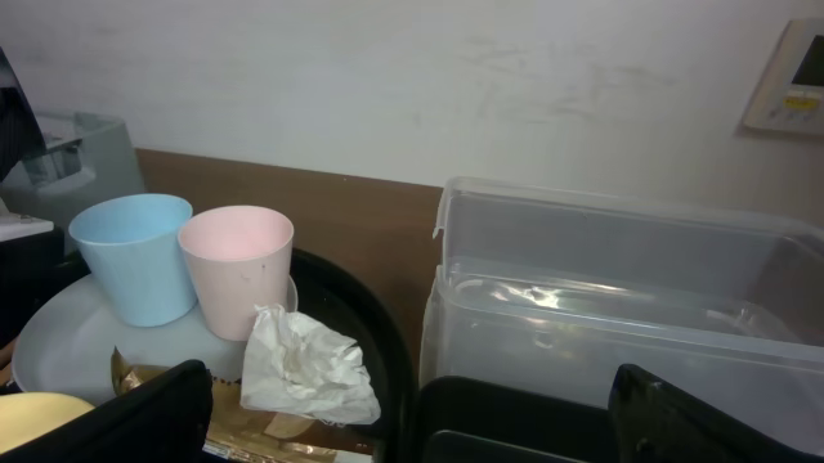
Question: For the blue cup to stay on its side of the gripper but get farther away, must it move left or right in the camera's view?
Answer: Left.

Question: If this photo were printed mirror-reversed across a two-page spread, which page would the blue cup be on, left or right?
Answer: Right.

